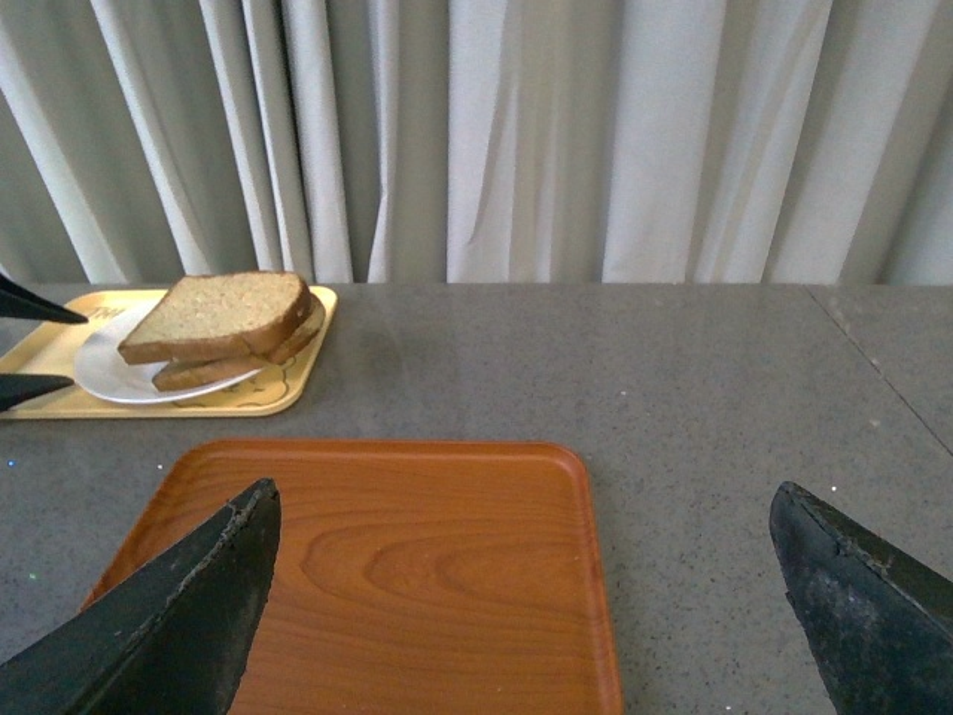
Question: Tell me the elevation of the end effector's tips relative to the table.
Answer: I'd estimate 24.5 centimetres.

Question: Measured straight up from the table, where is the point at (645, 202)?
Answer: Its height is 10.4 centimetres.

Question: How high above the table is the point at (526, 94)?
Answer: Its height is 21.3 centimetres.

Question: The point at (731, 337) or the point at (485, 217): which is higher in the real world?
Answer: It's the point at (485, 217).

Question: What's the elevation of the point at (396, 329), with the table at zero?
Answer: It's 0.0 centimetres up.

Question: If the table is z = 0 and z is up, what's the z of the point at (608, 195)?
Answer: It's 10.3 centimetres up.

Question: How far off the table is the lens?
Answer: It's 32.0 centimetres up.

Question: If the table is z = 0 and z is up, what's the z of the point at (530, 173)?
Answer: It's 13.3 centimetres up.

